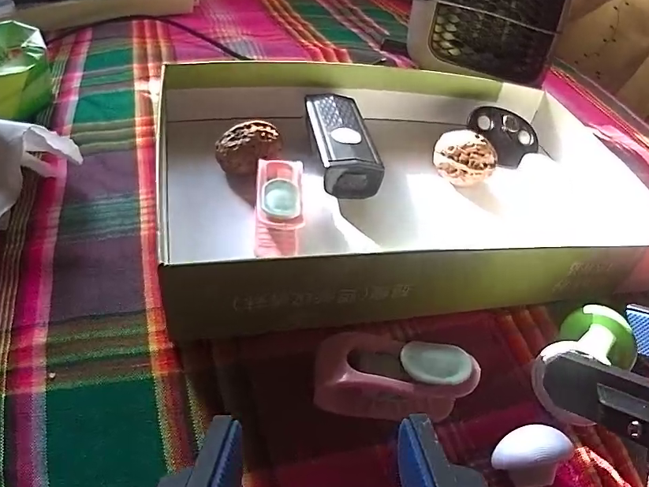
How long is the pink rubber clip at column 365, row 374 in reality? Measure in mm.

48 mm

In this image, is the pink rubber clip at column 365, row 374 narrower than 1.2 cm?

no

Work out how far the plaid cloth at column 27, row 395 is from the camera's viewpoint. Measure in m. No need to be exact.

0.13 m

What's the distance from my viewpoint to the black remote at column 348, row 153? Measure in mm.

200 mm

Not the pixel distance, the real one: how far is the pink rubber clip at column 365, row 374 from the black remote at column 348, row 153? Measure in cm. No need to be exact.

11 cm

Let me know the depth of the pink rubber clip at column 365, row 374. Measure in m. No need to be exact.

0.14 m

